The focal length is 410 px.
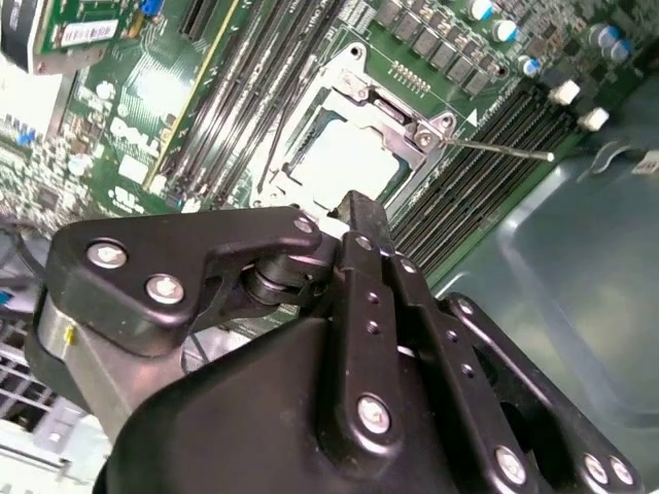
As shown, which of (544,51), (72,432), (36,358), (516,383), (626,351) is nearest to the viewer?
(36,358)

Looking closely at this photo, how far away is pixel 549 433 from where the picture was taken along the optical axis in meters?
0.090

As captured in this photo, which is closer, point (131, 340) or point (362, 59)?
point (131, 340)

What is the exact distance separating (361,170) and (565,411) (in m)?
0.145

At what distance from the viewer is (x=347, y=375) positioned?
7.0cm

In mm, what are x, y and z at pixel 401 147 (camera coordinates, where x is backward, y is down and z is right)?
(-205, -48, 37)

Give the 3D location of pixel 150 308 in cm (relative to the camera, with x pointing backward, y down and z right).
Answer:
(-6.9, 1.1, -3.0)

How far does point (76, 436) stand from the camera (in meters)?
0.216

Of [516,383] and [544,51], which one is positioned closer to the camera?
[516,383]

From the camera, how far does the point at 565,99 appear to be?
17.9 cm

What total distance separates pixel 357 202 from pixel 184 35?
0.109 m

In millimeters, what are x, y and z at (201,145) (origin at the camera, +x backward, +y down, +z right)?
(-211, -51, -66)

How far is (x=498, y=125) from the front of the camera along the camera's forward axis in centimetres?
20.1

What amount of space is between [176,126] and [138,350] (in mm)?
132

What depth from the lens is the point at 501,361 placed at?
10.7 cm

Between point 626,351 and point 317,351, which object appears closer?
point 317,351

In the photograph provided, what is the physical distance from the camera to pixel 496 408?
0.081m

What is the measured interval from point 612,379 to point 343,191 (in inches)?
5.56

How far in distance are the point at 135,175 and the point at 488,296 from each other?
20.3 cm

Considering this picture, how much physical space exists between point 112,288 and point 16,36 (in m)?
0.111

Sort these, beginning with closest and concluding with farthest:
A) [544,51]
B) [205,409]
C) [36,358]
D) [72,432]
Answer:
[205,409], [36,358], [544,51], [72,432]

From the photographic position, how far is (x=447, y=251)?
0.242 metres

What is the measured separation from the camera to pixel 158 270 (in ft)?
0.253
